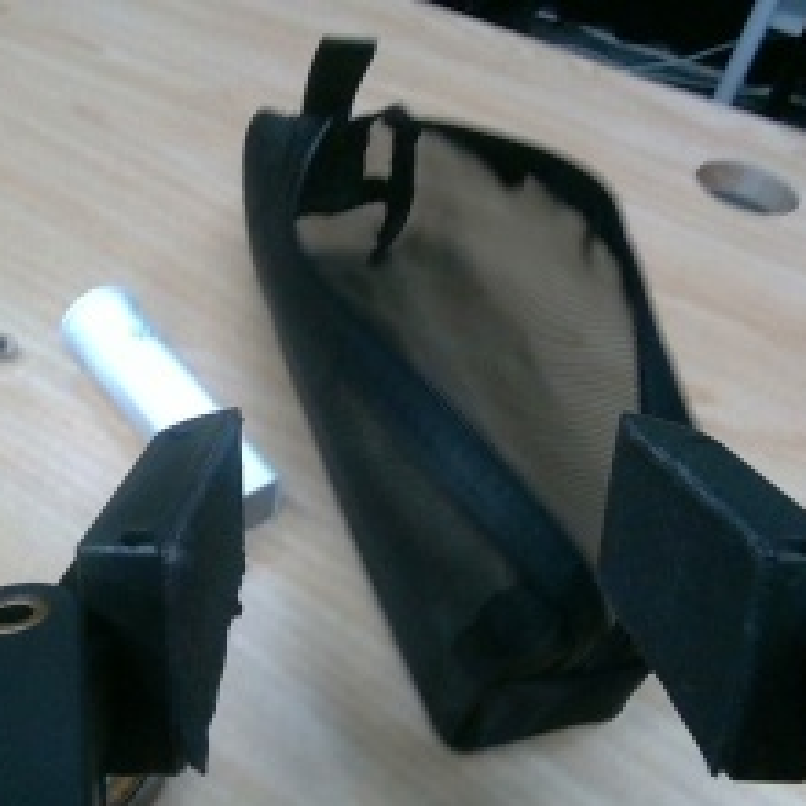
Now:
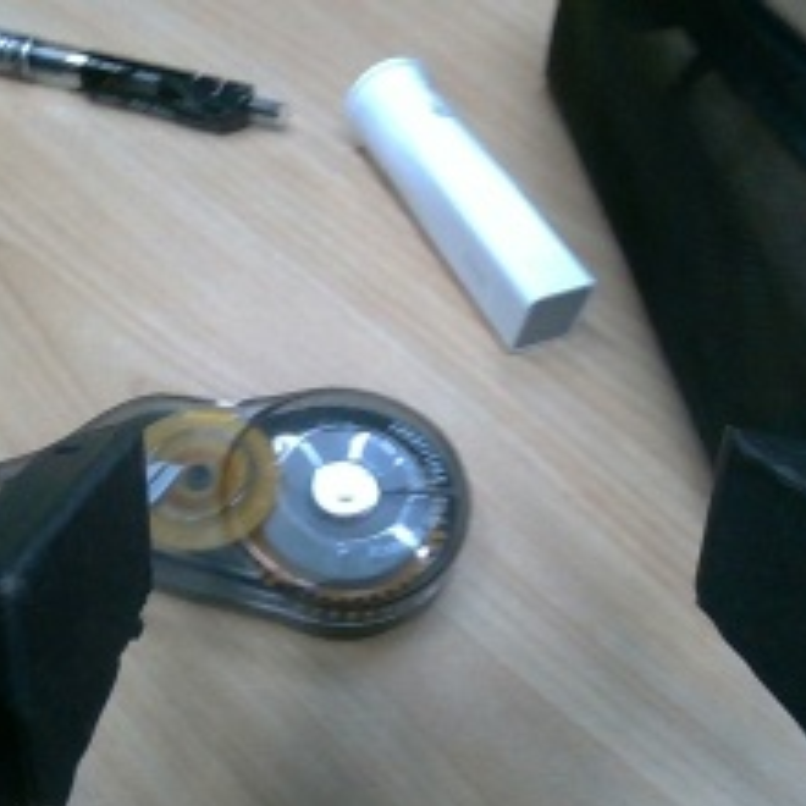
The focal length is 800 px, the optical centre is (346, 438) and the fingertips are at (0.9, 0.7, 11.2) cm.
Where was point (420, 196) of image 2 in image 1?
[131, 415]
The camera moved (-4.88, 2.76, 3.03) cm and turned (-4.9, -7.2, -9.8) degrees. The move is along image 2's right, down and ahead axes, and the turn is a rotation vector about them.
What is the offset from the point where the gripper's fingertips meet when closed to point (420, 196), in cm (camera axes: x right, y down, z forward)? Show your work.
Match in image 1: (131, 415)
Lens distortion: small
Without the rotation = (131, 415) rotated by (4.9, 7.2, 9.8) degrees = (247, 321)
Shift in x = 247 − 420 = -173 px
Pixels from centre = 247 − 346 = -99 px
Depth = (focal length × move right − pixels from centre × move ahead) ÷ shift = (800 × (-4.88) − (-99) × 3.03) ÷ (-173) = (-3904 − (-299.97)) ÷ (-173) = -3604.03 ÷ (-173) = 20.8 cm
Right of the camera = (x − centre x) × depth ÷ focal length = (420 − 346) × 20.8 ÷ 800 = 1.9 cm
Down from the camera = (y − centre y) × depth ÷ focal length = (196 − 438) × 20.8 ÷ 800 = -6.3 cm
Offset = (right, down, depth) − fingertips = (1.9, -6.3, 20.8) − (0.9, 0.7, 11.2) = (1.0, -7.0, 9.6) cm
Is that point where the fingertips would close? no
